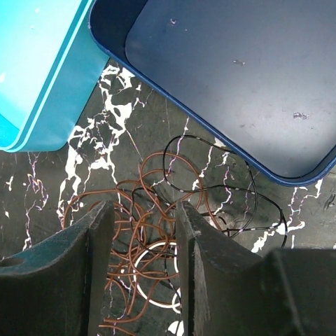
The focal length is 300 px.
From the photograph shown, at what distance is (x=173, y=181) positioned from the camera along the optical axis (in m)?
0.255

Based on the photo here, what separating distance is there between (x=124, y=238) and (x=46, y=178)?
0.330 ft

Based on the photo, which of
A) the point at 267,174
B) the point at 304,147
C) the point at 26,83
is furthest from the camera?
the point at 26,83

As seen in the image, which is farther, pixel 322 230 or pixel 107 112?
pixel 107 112

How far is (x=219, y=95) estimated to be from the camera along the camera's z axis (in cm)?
23.5

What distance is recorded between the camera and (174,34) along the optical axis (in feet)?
0.798

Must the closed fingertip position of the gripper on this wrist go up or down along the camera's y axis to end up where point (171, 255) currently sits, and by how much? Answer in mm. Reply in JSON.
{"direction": "down", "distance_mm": 56}

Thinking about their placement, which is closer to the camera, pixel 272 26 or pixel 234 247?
pixel 234 247

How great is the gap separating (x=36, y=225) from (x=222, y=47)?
244 millimetres

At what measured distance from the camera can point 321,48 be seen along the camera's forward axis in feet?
0.692

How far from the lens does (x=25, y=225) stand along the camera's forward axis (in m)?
0.313

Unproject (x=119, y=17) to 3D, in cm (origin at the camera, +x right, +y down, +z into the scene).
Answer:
(-3.8, -11.6, 23.3)

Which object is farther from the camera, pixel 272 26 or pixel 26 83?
pixel 26 83

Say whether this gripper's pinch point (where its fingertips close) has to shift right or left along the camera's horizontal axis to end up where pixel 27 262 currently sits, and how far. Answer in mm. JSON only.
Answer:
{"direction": "left", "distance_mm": 21}

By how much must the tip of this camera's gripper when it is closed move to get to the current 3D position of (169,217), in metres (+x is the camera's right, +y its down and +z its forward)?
(0.013, 0.023, 0.110)

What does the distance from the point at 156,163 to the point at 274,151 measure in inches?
3.74

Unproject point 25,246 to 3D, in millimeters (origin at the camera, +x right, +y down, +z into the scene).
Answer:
(-151, 83, 315)

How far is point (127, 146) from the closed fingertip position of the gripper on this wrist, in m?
0.126

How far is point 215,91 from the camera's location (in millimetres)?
236

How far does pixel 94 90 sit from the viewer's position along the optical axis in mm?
274

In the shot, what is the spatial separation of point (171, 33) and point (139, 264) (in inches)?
7.78

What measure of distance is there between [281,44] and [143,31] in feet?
0.356

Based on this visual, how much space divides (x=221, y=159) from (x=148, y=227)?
0.088 meters

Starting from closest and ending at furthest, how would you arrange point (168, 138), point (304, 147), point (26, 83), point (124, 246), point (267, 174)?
1. point (267, 174)
2. point (304, 147)
3. point (168, 138)
4. point (124, 246)
5. point (26, 83)

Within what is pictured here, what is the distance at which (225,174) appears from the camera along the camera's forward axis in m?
0.241

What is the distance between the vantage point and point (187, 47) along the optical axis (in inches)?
9.47

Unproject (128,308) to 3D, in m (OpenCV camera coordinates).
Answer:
(-0.037, 0.131, 0.278)
